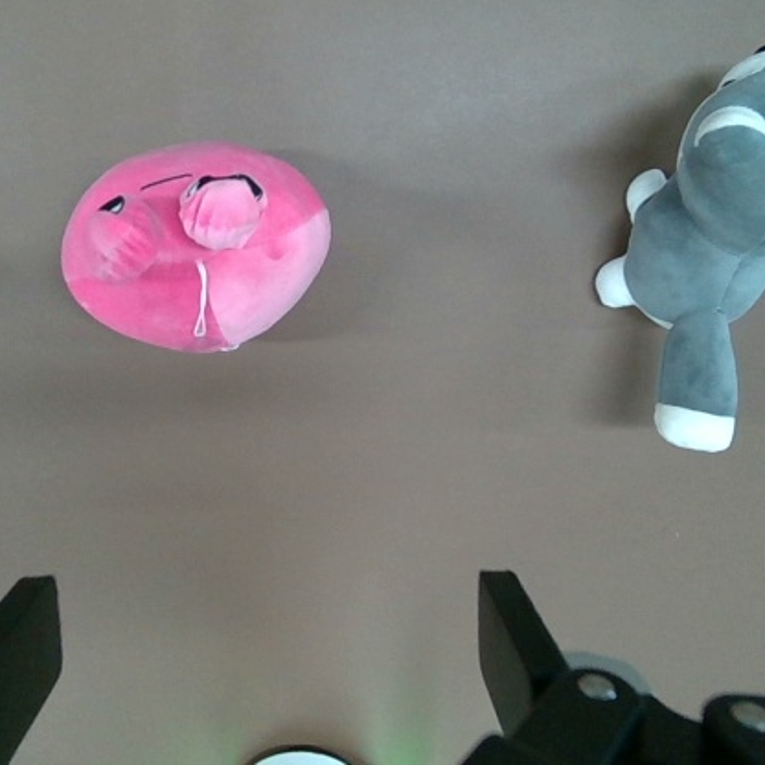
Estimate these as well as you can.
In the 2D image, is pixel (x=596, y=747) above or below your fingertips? Below
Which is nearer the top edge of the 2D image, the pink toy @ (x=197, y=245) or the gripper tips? The pink toy @ (x=197, y=245)
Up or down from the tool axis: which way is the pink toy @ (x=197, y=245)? Up
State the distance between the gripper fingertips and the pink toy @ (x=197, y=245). About 0.298 m
